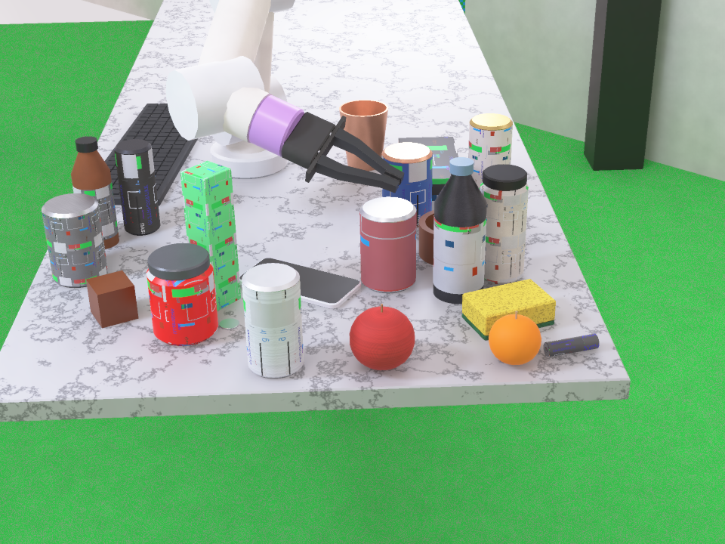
dist the can seen at column 273, row 320 to the jar seen at column 504, row 222 (metres)? Digits only.
0.36

dist the coin seen at column 229, row 323 to the surface at column 103, row 487 (metres)? Digits only.
1.17

dist the surface at column 116, row 181 to the surface at column 189, row 331 (metres)? Digits only.
0.51

dist the surface at column 84, row 234 to the surface at column 686, row 430 (metres)? Digits only.
1.63

dist the surface at column 174, row 63 to the surface at column 125, row 177 (metres)? Digits only.
0.84

Could you estimate how far the jar seen at column 504, row 222 is from the camera (metres)? Digits only.
1.45

